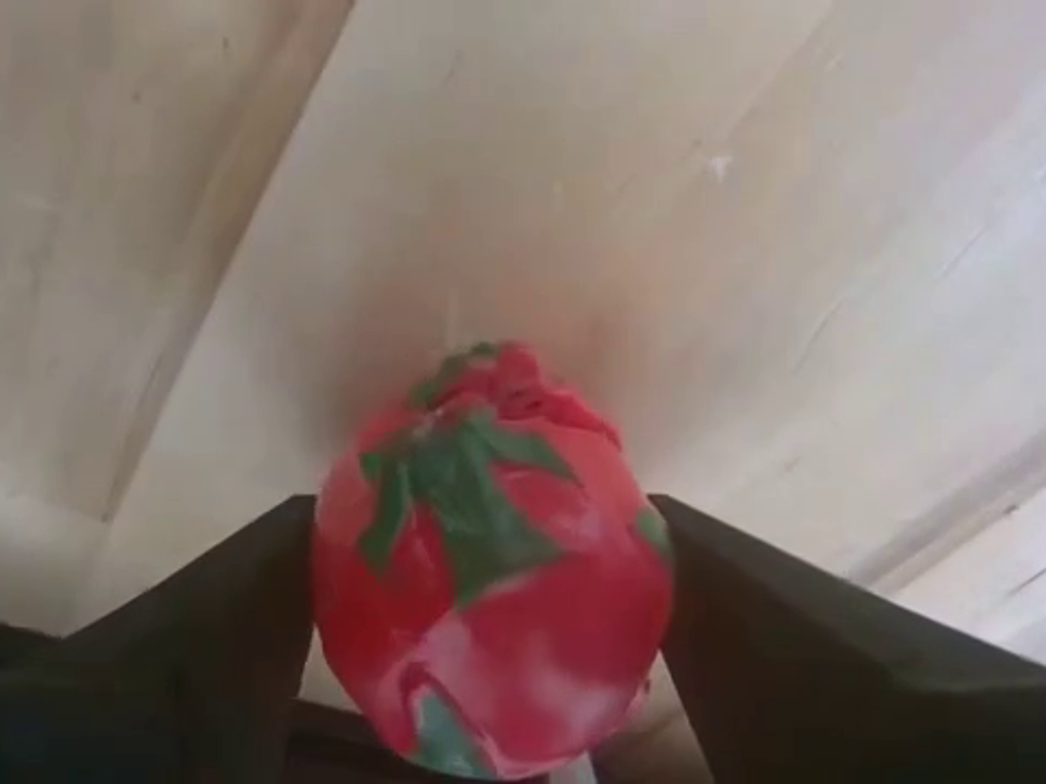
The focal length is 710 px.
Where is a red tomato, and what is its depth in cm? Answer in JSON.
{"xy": [493, 578], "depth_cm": 7.4}
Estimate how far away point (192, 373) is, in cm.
10.3
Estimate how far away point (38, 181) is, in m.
0.085
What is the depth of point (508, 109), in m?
0.082
